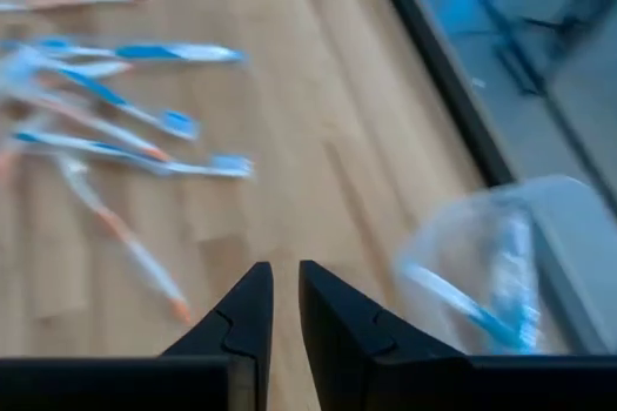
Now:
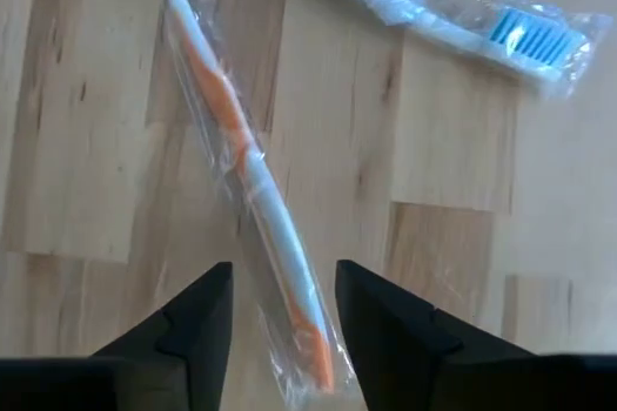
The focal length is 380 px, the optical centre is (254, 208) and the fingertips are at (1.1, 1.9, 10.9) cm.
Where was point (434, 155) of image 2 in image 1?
[209, 218]
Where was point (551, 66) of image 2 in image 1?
[241, 171]
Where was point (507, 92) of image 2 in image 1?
[231, 184]
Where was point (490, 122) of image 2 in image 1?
[228, 197]
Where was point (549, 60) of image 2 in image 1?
[239, 170]
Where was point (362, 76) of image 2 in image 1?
[168, 197]
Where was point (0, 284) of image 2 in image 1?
[30, 337]
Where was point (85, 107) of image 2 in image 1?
[51, 246]
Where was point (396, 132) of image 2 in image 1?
[190, 214]
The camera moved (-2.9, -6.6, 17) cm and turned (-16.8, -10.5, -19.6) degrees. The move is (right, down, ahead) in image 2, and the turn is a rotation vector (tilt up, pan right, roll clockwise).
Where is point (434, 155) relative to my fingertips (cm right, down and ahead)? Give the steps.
Match in image 1: (209, 218)
Lens distortion: small
With the camera's turn undone = (209, 218) rotated by (16.8, 10.5, 19.6) degrees = (296, 102)
Shift in x = 296 − 434 = -138 px
Pixels from centre = 296 − 254 = 42 px
Depth = (focal length × move right − pixels from centre × move ahead) ÷ shift = (380 × (-2.9) − 42 × 17) ÷ (-138) = (-1102 − 714) ÷ (-138) = -1816 ÷ (-138) = 13.2 cm
Right of the camera = (x − centre x) × depth ÷ focal length = (434 − 254) × 13.2 ÷ 380 = 6.3 cm
Down from the camera = (y − centre y) × depth ÷ focal length = (155 − 208) × 13.2 ÷ 380 = -1.8 cm
From the fingertips = (right, down, depth) − fingertips = (6.3, -1.8, 13.2) − (1.1, 1.9, 10.9) = (5.2, -3.7, 2.3) cm
If I closed now, would that point be between the fingertips? no
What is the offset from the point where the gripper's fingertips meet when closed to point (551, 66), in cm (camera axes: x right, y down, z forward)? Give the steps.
Match in image 1: (241, 171)
Lens distortion: small
With the camera's turn undone = (241, 171) rotated by (16.8, 10.5, 19.6) degrees = (347, 62)
Shift in x = 347 − 551 = -204 px
Pixels from centre = 347 − 254 = 93 px
Depth = (focal length × move right − pixels from centre × move ahead) ÷ shift = (380 × (-2.9) − 93 × 17) ÷ (-204) = (-1102 − 1581) ÷ (-204) = -2683 ÷ (-204) = 13.2 cm
Right of the camera ≈ 10.5 cm
Down from the camera ≈ -5.0 cm
From the fingertips = (right, down, depth) − fingertips = (10.5, -5.0, 13.2) − (1.1, 1.9, 10.9) = (9.4, -6.9, 2.3) cm
If I closed now, would that point be between the fingertips? no
